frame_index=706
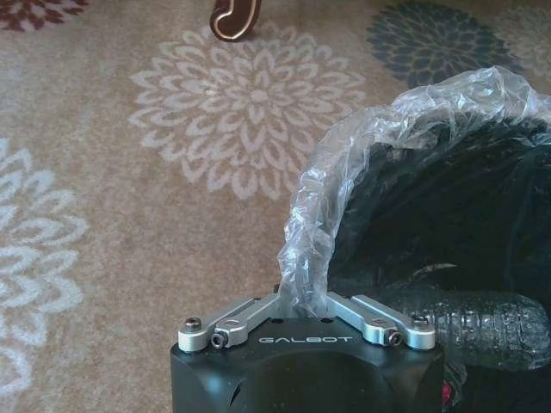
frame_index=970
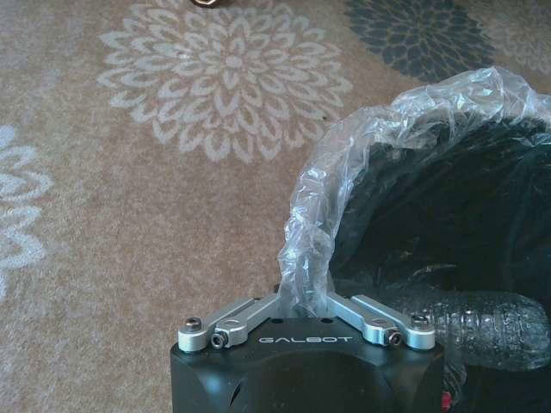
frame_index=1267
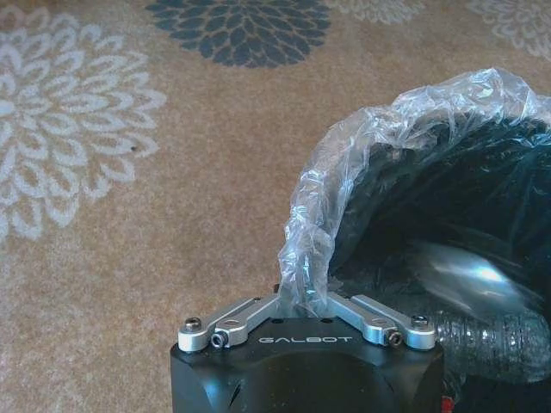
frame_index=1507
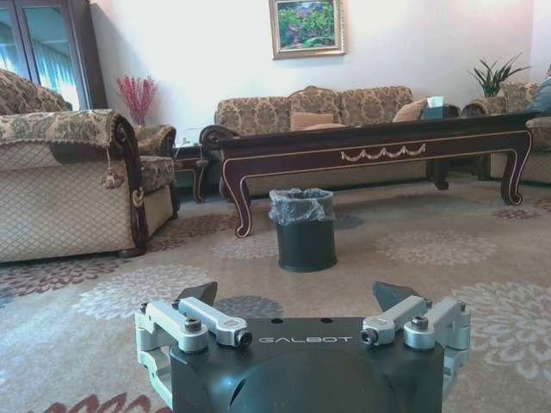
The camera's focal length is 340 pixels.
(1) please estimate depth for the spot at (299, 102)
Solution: 137.8 inches
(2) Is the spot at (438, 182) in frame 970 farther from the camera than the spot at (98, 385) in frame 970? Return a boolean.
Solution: False
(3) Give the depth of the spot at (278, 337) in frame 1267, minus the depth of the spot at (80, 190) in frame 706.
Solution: -14.4 inches
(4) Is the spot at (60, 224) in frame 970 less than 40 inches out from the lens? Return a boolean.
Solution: True
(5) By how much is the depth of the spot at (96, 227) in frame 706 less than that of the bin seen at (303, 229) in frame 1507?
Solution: 27.3 inches
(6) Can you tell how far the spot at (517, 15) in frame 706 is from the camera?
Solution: 35.5 inches
